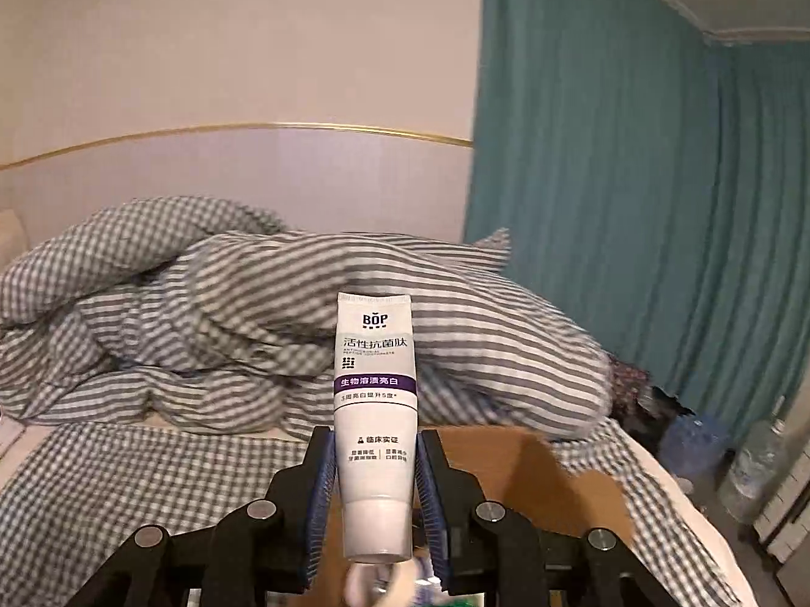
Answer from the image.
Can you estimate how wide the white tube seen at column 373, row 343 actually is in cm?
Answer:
2.8
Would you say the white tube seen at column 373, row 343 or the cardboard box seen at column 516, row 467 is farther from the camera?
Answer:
cardboard box
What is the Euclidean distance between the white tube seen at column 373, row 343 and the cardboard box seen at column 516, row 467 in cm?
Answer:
36.1
